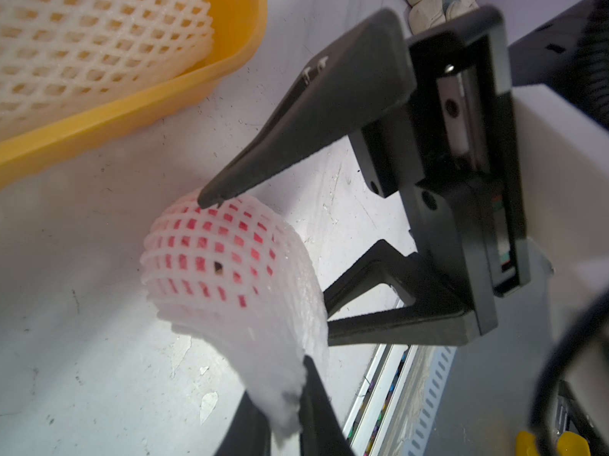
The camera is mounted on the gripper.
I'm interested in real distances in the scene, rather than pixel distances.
dist the point at <464, 65> to the point at <545, 120>: 2.6cm.
dist the point at <208, 133> to the point at <3, 380>: 17.0cm.
dist the point at <373, 71> to the point at <464, 257>: 7.1cm.
the point at <464, 257> depth: 10.0cm.
